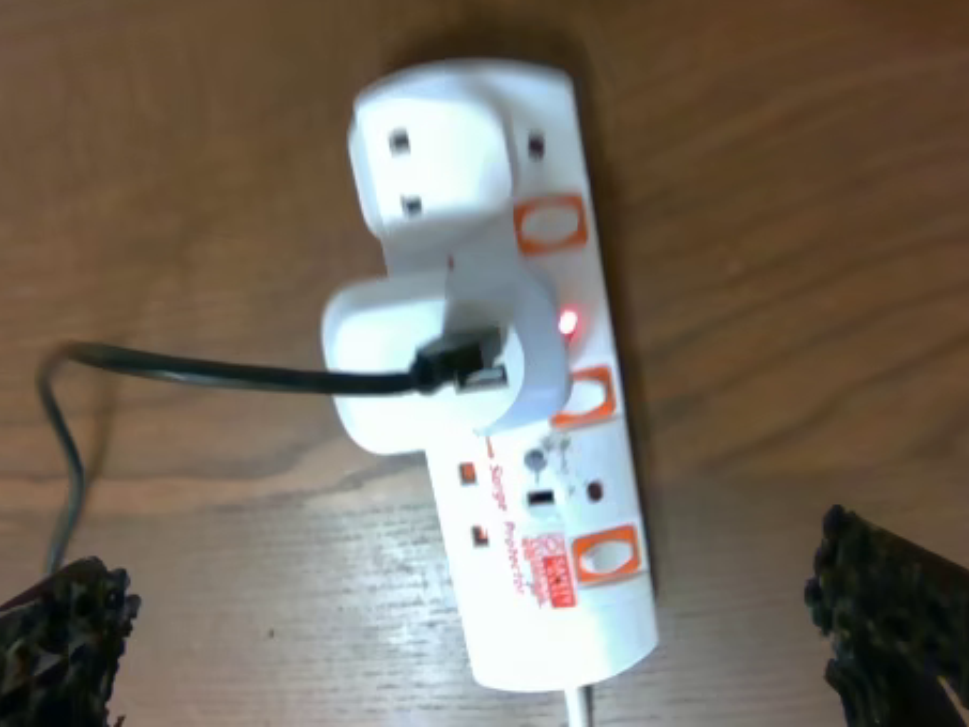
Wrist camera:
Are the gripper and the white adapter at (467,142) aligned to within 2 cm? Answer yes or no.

no

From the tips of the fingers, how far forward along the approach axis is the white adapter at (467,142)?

Roughly 136 mm.

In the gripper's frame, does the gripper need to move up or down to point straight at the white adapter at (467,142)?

Up.

